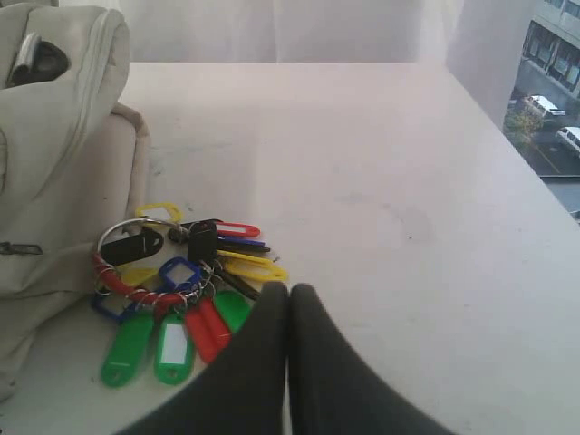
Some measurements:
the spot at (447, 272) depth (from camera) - 341mm
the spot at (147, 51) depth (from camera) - 746mm
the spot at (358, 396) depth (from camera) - 69mm
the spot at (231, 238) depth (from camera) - 355mm
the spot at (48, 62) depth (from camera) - 291mm
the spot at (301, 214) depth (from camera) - 398mm
